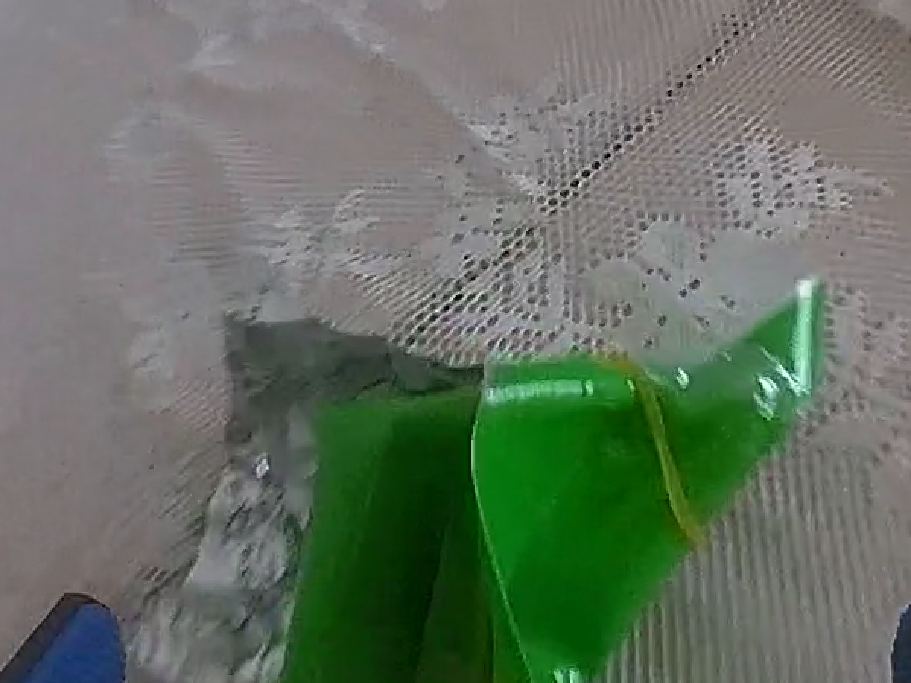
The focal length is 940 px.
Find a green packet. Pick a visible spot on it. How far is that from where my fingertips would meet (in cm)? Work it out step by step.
Where the fingertips would meet: pixel (513, 597), depth ~ 12.9 cm
Green packet: pixel (495, 522), depth ~ 12.2 cm
Forward = object depth - fingertip depth = 12.2 - 12.9 = -0.7 cm
Right of the fingertips ~ -0.3 cm
Down from the fingertips ~ -1.2 cm
Total distance = sqrt(forward**2 + right**2 + down**2) = sqrt((-0.7)**2 + (-0.3)**2 + (-1.2)**2) = 1.4 cm
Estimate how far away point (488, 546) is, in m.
0.121
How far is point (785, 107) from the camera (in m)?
0.186
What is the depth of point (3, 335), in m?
0.219
